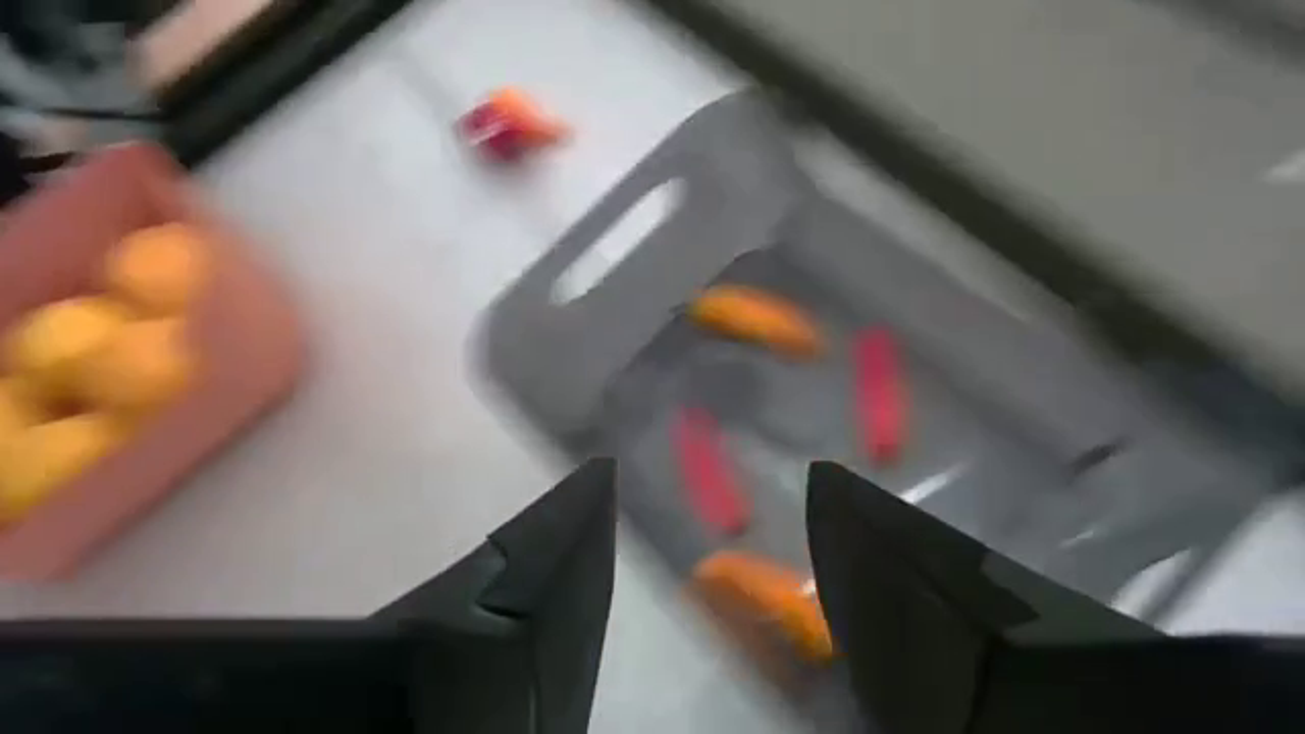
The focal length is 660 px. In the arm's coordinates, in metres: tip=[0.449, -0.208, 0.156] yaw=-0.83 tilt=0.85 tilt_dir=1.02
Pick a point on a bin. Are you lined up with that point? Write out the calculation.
Bin: at (614, 245)
Spot straight below the gripper: (801, 590)
Gap right in the picture ≈ -0.052 m
Gap up in the picture ≈ 0.115 m
Picture right, in the arm's axes = (cos(yaw), sin(yaw)) = (cos(-0.83), sin(-0.83)) = (0.675, -0.738)
Picture up, in the arm's axes = (-sin(yaw), cos(yaw)) = (0.738, 0.675)
Move = gap right × picture right + gap up × picture up = -0.052 × (0.675, -0.738) + 0.115 × (0.738, 0.675) = (0.050, 0.116) m
Target = tip + move = (0.449, -0.208) + (0.050, 0.116) = (0.499, -0.092) m
Distance to move = √(0.050² + 0.116²) = 0.126 m
Lined up (within 0.02 m)? 0.126 ≥ 0.02, so no
